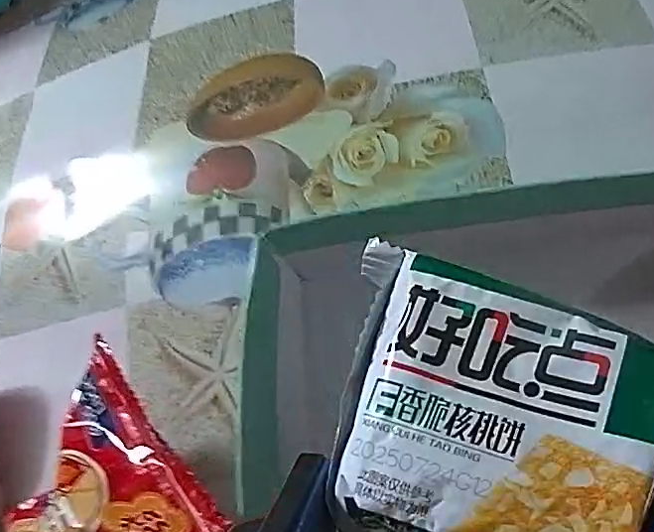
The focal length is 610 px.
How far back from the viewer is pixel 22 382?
20.5 centimetres

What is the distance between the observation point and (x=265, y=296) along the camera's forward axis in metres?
0.159

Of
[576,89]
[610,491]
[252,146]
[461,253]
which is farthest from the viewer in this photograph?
[252,146]

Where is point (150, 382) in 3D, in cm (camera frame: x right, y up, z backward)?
(-5.8, -3.6, -19.0)

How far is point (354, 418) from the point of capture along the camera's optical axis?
0.366 ft

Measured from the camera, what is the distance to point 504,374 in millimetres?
101

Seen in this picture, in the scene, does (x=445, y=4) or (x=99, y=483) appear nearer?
(x=99, y=483)

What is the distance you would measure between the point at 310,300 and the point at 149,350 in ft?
0.203

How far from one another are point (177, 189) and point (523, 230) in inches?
4.84

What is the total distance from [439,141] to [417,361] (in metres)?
0.106

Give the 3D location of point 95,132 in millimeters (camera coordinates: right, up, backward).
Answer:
(-99, 56, -241)

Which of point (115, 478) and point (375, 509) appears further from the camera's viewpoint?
point (115, 478)

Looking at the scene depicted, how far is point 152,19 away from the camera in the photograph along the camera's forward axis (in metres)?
0.261

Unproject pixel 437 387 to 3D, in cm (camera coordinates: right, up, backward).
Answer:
(1.9, -2.1, -10.4)

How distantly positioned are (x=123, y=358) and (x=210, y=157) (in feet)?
0.250

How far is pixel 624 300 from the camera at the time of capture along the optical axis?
15.7cm

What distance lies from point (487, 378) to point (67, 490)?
0.347ft

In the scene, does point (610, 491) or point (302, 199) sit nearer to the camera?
point (610, 491)

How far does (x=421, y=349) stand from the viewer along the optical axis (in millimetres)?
108

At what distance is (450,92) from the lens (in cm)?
20.1

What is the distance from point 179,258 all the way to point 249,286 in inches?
2.28

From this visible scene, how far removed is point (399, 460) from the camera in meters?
0.101

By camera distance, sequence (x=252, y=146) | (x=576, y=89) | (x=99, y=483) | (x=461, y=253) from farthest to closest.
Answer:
(x=252, y=146) > (x=576, y=89) > (x=461, y=253) > (x=99, y=483)
